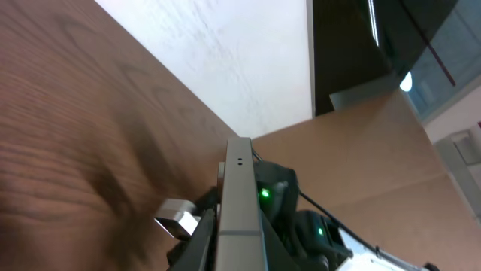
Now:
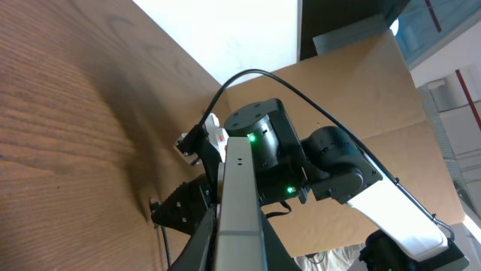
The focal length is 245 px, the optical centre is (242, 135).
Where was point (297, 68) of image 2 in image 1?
[313, 125]
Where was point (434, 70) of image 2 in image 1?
[454, 122]
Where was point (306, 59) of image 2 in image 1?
[321, 115]
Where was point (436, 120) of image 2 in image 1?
[464, 173]
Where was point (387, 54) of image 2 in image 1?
[399, 111]
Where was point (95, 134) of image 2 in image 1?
[139, 187]
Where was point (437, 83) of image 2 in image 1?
[461, 136]
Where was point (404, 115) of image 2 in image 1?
[422, 170]
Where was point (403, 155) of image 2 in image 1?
[425, 211]
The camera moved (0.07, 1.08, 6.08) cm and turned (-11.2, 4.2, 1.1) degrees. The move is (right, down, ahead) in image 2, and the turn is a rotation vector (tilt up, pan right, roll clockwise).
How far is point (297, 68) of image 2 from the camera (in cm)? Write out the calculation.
Match in image 1: (313, 125)
Lens distortion: small
Corrected for the turn = (313, 125) rotated by (11.2, -4.2, -1.1) degrees = (295, 75)
Shift in y = 75 - 68 = 7 px, too small to triangulate
Depth by eye ≈ 111.3 cm
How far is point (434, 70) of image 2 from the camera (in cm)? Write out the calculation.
Match in image 1: (454, 122)
Lens distortion: small
Corrected for the turn = (454, 122) rotated by (11.2, -4.2, -1.1) degrees = (429, 71)
Shift in x = 429 - 434 = -5 px, too small to triangulate
Depth by eye ≈ 248.9 cm
